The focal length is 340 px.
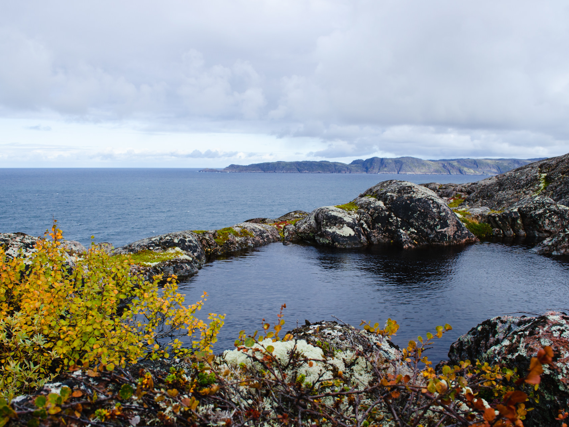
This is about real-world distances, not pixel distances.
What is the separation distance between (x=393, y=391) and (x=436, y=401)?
680mm

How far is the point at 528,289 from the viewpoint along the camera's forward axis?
23974 millimetres

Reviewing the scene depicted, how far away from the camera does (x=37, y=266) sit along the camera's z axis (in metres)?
8.83

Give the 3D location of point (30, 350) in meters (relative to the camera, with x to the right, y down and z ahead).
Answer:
(-5.85, 3.15, 7.95)

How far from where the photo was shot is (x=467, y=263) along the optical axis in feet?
105

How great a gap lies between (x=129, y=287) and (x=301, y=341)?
16.4 ft

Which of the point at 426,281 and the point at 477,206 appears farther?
the point at 477,206

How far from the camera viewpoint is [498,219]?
45728 mm

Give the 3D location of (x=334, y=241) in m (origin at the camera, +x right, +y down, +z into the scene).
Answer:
(6.21, 3.45, 41.47)

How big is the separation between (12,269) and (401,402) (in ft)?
34.5

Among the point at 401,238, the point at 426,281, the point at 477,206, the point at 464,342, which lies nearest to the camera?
the point at 464,342

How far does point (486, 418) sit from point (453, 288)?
928 inches

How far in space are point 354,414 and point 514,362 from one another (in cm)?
667

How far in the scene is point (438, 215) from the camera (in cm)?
4230

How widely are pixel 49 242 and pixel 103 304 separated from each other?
2.80 metres

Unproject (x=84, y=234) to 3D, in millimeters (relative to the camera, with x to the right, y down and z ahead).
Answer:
(-39556, 4261, 68193)

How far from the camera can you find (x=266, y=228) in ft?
153

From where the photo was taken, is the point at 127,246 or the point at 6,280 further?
the point at 127,246

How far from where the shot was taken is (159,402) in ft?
18.2

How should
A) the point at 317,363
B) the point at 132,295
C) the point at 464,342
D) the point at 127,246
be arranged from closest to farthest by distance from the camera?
the point at 317,363 → the point at 132,295 → the point at 464,342 → the point at 127,246

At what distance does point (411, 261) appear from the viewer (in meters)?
33.7

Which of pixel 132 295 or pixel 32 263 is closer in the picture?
pixel 32 263

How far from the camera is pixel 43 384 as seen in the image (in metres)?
8.21
